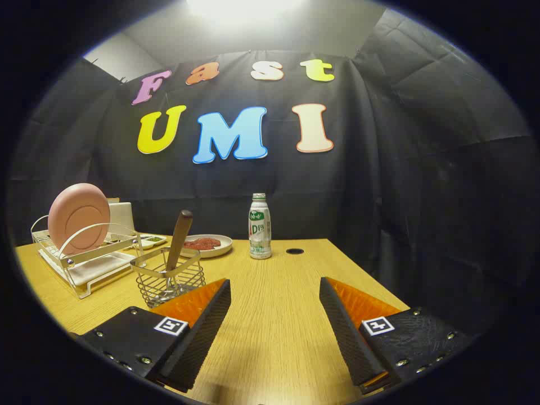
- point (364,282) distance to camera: 28.2 centimeters
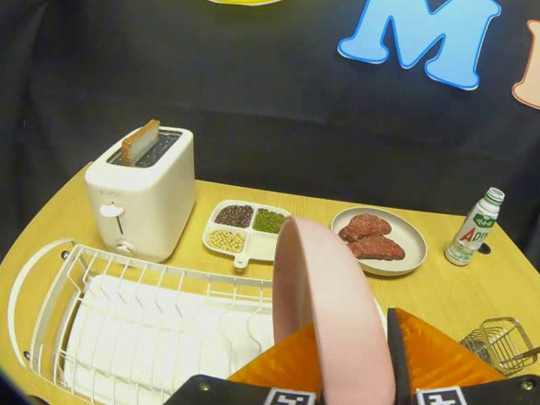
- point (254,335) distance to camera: 38.1 centimeters
